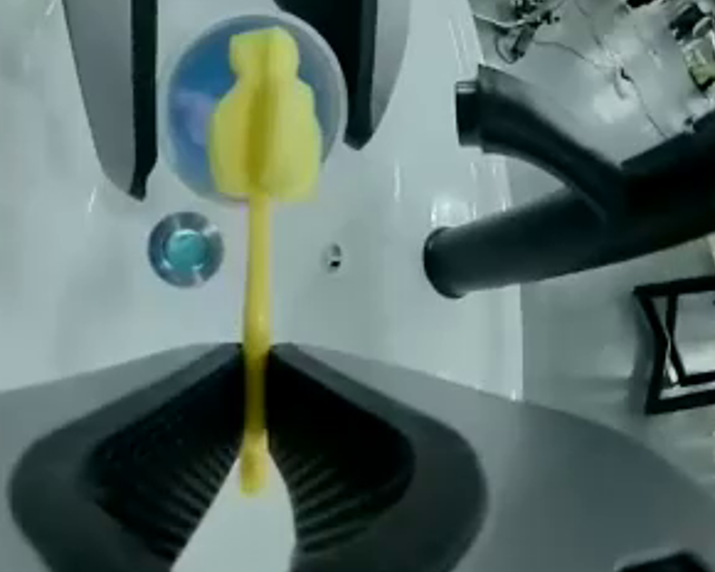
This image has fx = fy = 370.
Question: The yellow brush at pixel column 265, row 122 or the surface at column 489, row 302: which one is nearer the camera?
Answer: the yellow brush at pixel column 265, row 122

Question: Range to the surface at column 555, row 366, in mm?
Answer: 1187 millimetres

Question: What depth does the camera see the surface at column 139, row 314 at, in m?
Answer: 0.165 metres

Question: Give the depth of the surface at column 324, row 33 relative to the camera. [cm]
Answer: 12.2 centimetres

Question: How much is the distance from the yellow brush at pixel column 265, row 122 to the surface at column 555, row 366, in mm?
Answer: 1290 millimetres

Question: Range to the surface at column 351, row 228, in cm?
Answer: 22.6 centimetres

